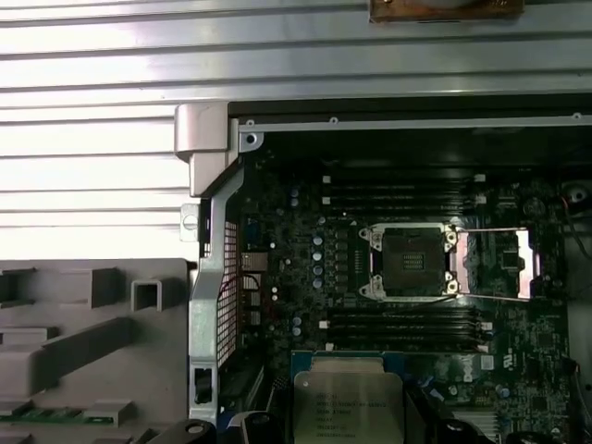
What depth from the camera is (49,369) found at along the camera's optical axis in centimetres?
26.1

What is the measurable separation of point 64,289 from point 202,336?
26.4 cm

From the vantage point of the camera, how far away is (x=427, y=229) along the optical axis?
1.145ft

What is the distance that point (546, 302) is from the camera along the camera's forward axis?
0.340 metres

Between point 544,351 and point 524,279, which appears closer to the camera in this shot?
point 524,279

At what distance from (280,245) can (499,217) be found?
0.692 ft

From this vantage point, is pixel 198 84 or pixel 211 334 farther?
pixel 198 84

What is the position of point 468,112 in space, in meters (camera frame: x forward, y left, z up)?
(0.208, -0.099, 0.065)

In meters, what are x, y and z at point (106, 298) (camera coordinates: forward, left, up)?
(0.368, 0.192, -0.073)

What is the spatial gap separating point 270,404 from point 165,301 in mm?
258

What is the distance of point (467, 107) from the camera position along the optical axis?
0.207 metres

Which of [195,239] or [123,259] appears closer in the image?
[195,239]

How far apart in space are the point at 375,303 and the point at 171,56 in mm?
342

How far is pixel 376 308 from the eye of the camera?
348 millimetres

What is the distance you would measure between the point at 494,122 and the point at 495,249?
0.583 feet

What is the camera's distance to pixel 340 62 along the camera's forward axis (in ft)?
1.273

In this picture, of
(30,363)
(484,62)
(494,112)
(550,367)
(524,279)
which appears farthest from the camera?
(484,62)

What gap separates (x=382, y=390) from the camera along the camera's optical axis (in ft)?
0.433

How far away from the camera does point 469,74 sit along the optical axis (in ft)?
1.243

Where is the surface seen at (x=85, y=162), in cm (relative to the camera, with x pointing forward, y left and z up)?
(40.3, 23.4, 7.1)

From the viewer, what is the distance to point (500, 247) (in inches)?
13.62

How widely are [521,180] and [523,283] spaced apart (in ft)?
0.353

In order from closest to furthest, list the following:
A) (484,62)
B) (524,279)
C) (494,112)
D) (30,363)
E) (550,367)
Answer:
1. (494,112)
2. (30,363)
3. (524,279)
4. (550,367)
5. (484,62)
